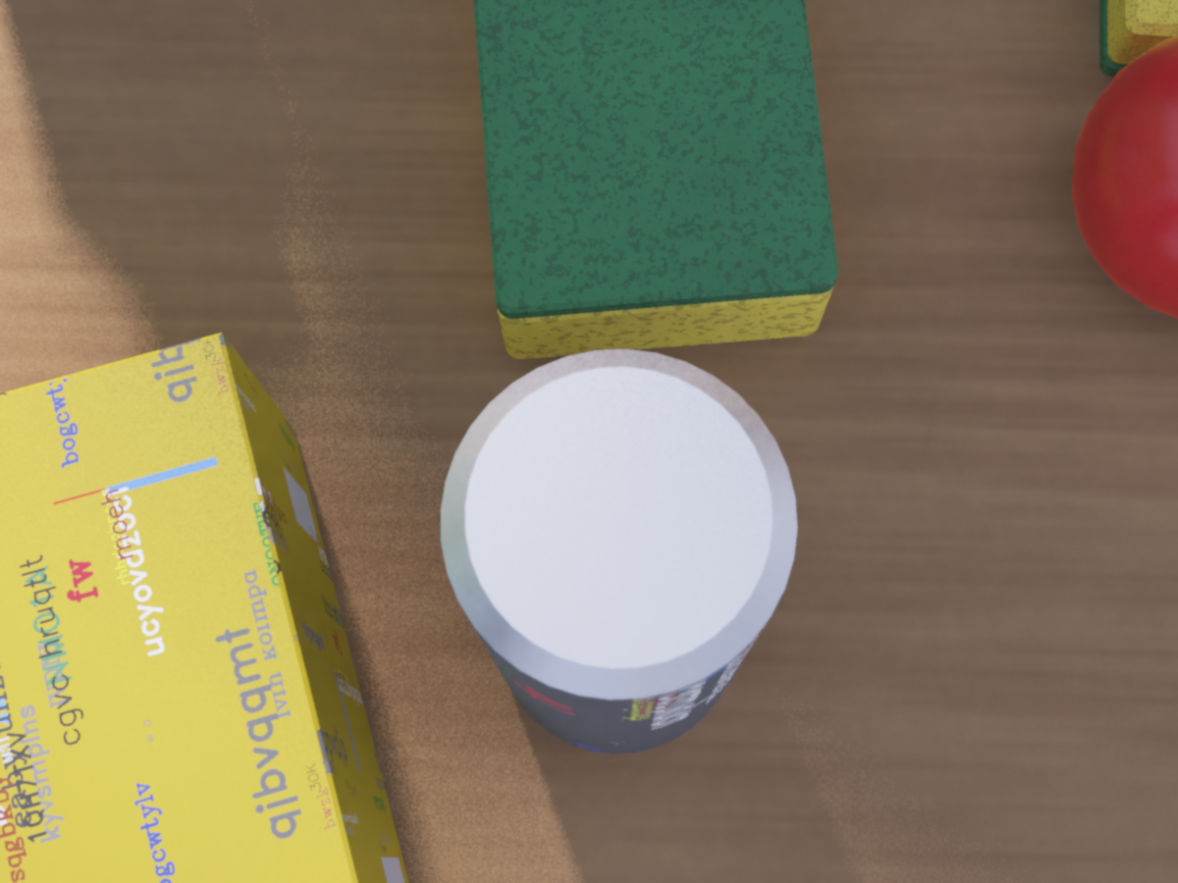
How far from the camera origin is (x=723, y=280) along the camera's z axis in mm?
357

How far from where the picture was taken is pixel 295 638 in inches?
11.91

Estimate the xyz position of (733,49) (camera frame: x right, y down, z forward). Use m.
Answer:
(0.032, -0.086, 0.370)

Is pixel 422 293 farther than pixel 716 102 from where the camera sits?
Yes

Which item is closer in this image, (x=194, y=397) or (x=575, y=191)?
(x=194, y=397)

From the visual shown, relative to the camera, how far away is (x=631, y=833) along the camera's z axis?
365 millimetres

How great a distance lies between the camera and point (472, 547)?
9.65 inches

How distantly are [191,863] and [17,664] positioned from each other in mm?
48

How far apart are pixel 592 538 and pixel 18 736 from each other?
12.1 centimetres

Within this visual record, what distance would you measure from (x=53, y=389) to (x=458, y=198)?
0.399 feet

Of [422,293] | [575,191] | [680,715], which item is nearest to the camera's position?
[680,715]

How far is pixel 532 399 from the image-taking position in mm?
250

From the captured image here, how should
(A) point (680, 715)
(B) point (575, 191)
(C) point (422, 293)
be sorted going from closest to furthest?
(A) point (680, 715)
(B) point (575, 191)
(C) point (422, 293)

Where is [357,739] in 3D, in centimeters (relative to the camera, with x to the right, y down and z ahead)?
(-4.7, 6.1, 34.6)

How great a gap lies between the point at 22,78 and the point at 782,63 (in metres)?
0.186

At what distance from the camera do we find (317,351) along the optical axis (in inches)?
15.47

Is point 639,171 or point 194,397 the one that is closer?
point 194,397

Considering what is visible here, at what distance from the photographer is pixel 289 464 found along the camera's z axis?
36.1cm

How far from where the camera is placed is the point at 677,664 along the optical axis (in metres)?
0.241

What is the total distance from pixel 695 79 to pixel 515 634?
169mm

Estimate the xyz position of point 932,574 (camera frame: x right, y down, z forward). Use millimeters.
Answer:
(77, 30, 378)

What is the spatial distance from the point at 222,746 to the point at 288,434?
0.311 feet

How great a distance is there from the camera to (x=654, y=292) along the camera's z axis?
35.6 cm
